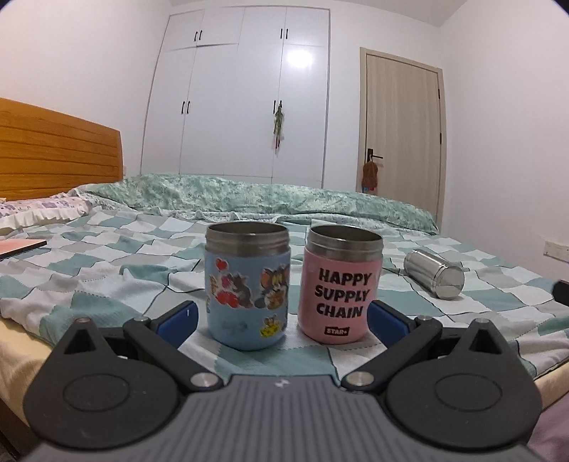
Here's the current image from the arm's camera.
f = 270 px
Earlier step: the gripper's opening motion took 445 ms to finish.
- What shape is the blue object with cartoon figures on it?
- It is roughly cylindrical.
- Can u tell how long the pink cup located at (341,284) is
(in millimeters) Tell me briefly.
- 126 mm.
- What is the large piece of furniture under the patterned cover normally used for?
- It is a bed, used for sleeping or resting.
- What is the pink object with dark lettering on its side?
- A pink cup
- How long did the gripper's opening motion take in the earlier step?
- The opening motion took 445 ms.
